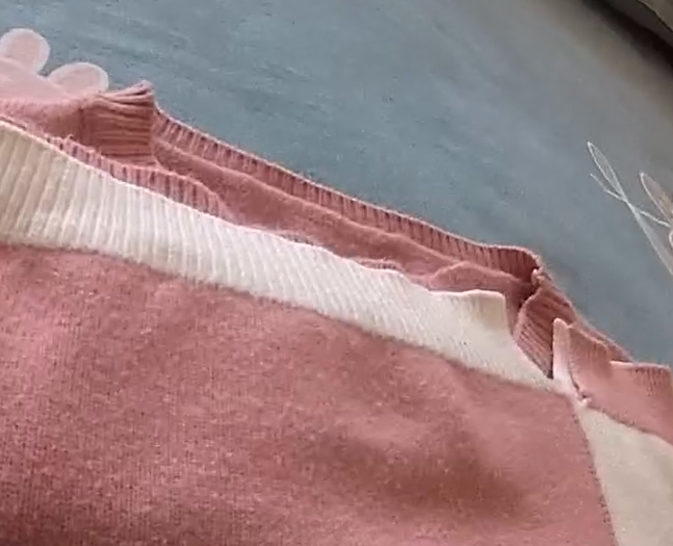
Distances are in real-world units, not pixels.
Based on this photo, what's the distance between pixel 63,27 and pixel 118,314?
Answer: ~15.5 centimeters.
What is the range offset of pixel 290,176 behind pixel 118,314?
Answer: ~11.1 centimeters.
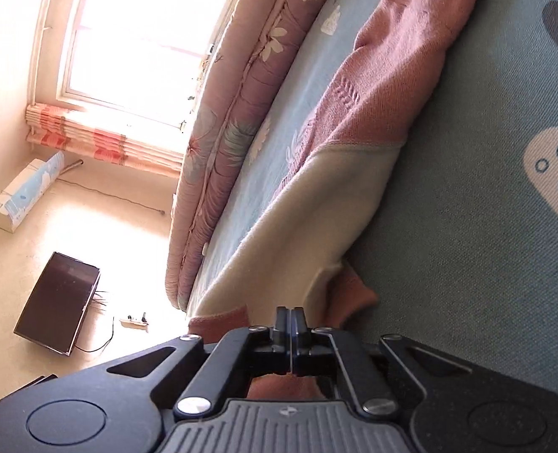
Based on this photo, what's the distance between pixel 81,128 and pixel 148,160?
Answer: ~73.8 centimeters.
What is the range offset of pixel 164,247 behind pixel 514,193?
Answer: ~241.1 centimeters.
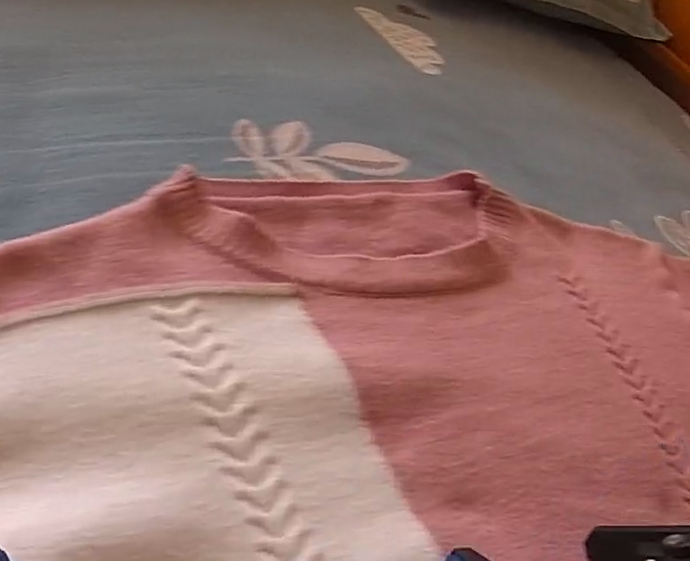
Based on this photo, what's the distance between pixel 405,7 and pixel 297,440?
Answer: ~60.4 centimeters.
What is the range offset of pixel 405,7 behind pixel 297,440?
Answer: ~46.7 centimeters.
